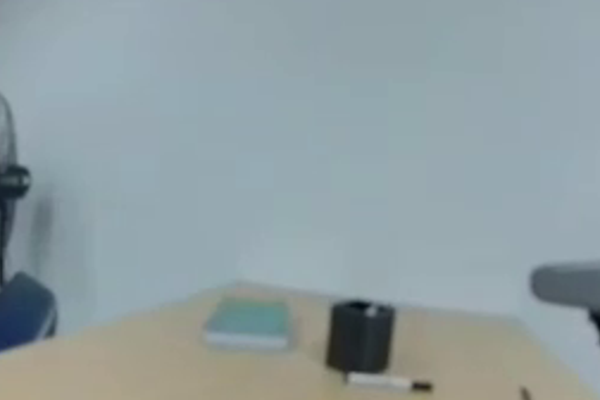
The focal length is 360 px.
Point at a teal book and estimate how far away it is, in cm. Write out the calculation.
Pixel: (241, 322)
Opposite edges: (208, 323), (289, 323)
Apparent size = 289 − 208 = 81 px
Real size ≈ 16.5 cm
Depth = focal length × real size ÷ apparent size = 360 × 16.5 ÷ 81 = 73.3 cm
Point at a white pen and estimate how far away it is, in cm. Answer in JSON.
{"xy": [353, 377], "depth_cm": 55.6}
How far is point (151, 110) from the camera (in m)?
1.339
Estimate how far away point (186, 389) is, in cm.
46.8
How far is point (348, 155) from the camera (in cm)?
122.4
